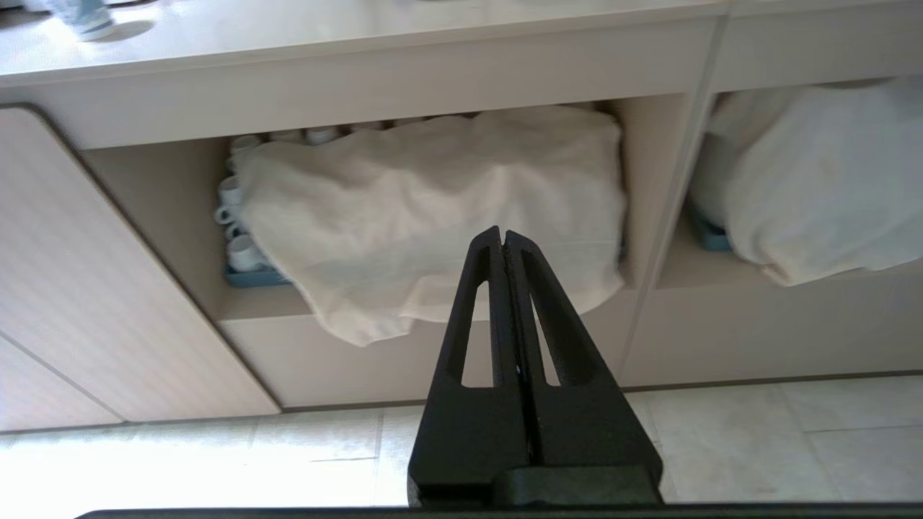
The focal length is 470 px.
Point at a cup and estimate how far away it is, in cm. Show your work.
Position in the image: (248, 260)
Edges: (231, 240), (254, 270)
Apparent size = √((254 − 231)² + (270 − 240)²) = 38 px
True size ≈ 7.5 cm
Depth = focal length × true size ÷ apparent size = 470 × 7.5 ÷ 38 = 92.8 cm
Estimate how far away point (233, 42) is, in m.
0.543
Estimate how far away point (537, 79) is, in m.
0.559
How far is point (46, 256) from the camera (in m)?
0.742
